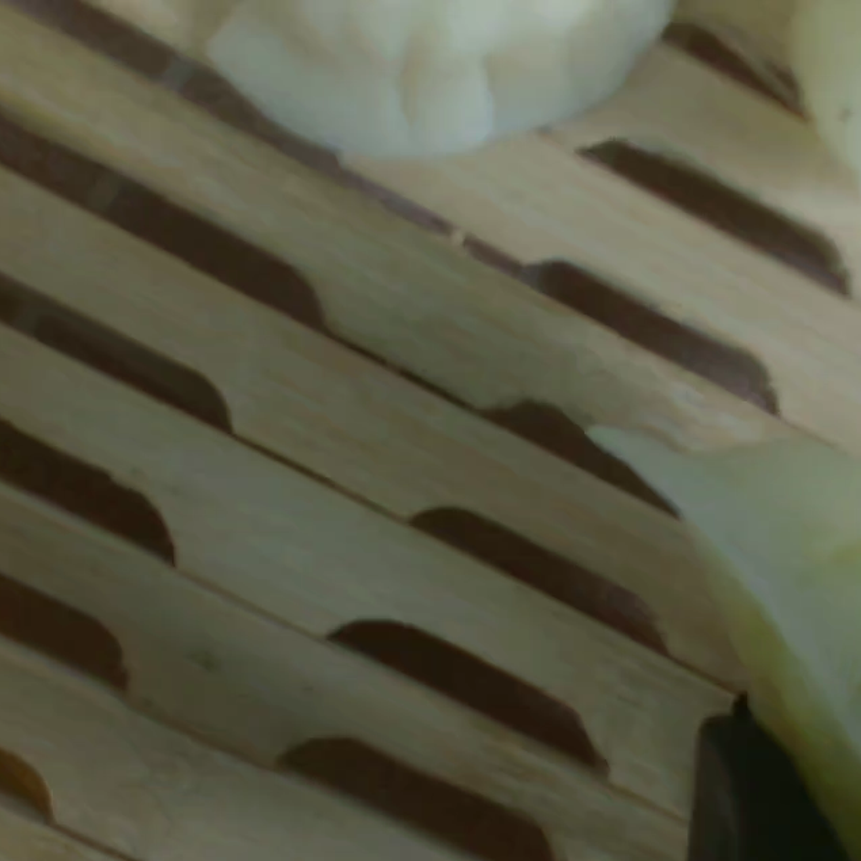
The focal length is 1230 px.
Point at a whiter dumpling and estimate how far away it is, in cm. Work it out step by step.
Pixel: (389, 76)
Opposite edges: (229, 78), (623, 78)
Size in pixels = 623 - 229 = 394 px
Actual size ~ 3.5 cm
Depth = focal length * actual size / size in pixels = 1230 * 3.5 / 394 = 10.9 cm
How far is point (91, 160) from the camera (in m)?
0.113
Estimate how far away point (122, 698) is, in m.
0.124
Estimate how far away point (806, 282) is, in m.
0.115
